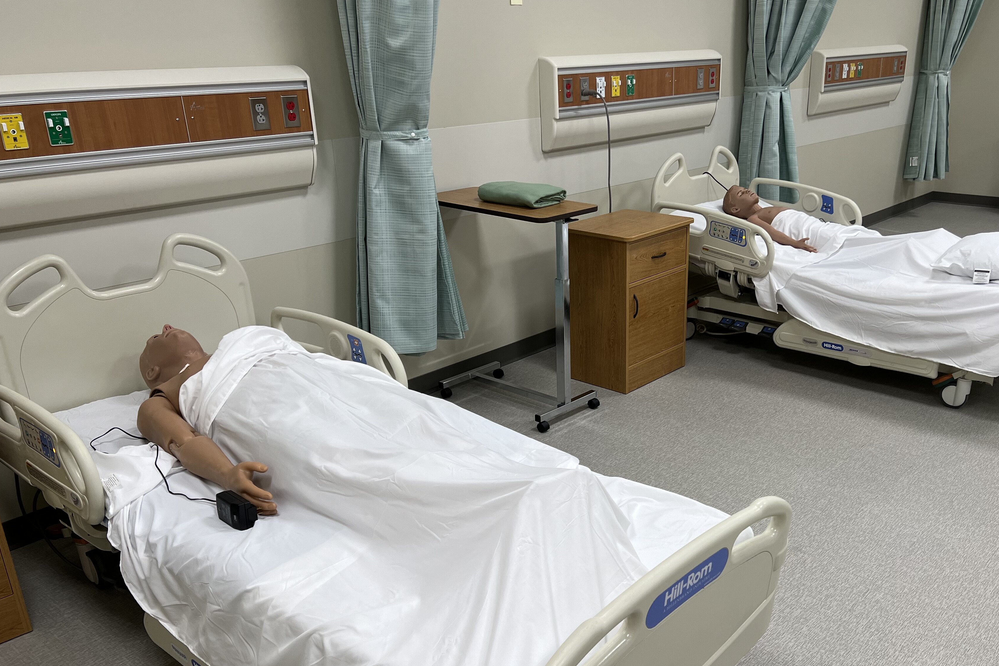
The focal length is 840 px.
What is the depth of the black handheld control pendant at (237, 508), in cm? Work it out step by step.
Endpoints: (216, 510), (258, 511)
Real size ≈ 9.8 cm
Size in the image = √((258 − 216)² + (511 − 510)²) = 42 px
Distance = focal length × real size ÷ size in the image = 840 × 9.8 ÷ 42 = 196.0 cm
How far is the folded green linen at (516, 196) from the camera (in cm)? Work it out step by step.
Endpoints: (477, 191), (565, 198)
Real size ≈ 34.9 cm
Size in the image = √((565 − 477)² + (198 − 191)²) = 88 px
Distance = focal length × real size ÷ size in the image = 840 × 34.9 ÷ 88 = 333.1 cm
